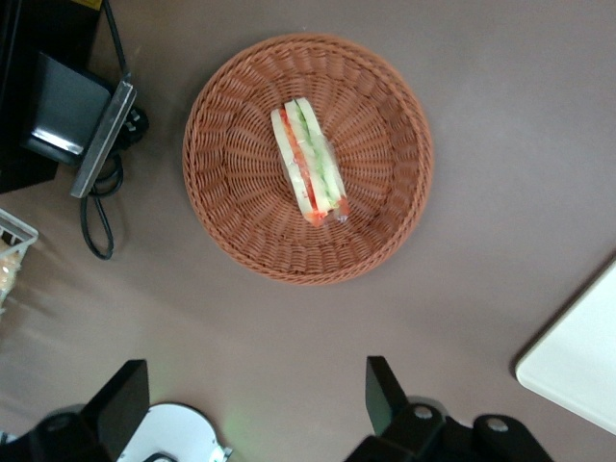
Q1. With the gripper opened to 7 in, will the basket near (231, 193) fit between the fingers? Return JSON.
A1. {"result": false}

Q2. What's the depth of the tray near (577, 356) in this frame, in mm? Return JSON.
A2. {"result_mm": 555}

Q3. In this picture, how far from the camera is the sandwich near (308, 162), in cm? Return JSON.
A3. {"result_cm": 39.3}

